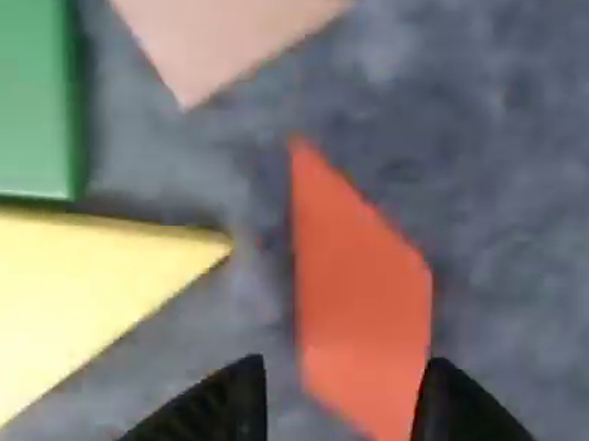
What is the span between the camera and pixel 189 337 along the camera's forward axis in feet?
0.473

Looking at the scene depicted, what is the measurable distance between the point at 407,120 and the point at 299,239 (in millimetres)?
31

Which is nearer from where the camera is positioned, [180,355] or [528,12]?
[528,12]

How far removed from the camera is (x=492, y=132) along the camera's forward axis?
5.17 inches

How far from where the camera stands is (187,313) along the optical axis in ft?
0.468

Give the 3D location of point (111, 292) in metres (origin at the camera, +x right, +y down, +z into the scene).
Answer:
(-0.036, 0.014, 0.134)

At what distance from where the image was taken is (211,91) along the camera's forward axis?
123 mm

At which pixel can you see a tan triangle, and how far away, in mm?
[198, 15], 118 mm

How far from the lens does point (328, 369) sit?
5.66 inches

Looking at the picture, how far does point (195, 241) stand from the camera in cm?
13.1

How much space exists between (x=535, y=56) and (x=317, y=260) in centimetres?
5.6

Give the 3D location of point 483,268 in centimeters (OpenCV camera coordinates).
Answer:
(3.9, 1.0, 13.9)

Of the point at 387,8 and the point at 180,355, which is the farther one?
the point at 180,355

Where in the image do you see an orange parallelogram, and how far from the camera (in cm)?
(361, 301), 13.9 cm

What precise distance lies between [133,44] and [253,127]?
0.026 meters

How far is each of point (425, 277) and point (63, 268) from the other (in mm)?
72

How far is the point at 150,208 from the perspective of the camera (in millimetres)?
137

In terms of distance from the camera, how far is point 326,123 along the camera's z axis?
0.131 metres
